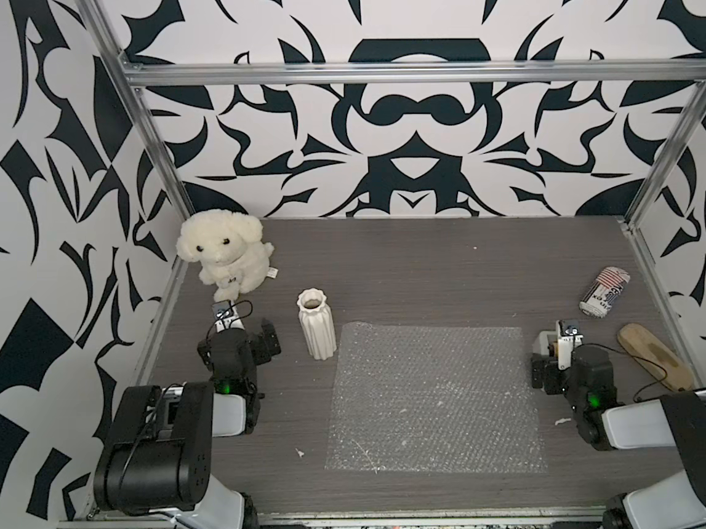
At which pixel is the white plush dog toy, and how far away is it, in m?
(229, 250), 0.948 m
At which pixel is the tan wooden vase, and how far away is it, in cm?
(651, 353), 94.9 cm
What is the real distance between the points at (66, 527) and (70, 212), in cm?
54.1
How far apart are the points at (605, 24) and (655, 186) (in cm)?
45.6
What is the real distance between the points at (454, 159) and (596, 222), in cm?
43.2
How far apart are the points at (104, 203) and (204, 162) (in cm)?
27.9
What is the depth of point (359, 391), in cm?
92.7
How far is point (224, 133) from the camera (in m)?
1.069
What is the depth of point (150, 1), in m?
0.854
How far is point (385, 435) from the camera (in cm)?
87.3
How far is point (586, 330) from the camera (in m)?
1.008
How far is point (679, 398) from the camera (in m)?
0.510
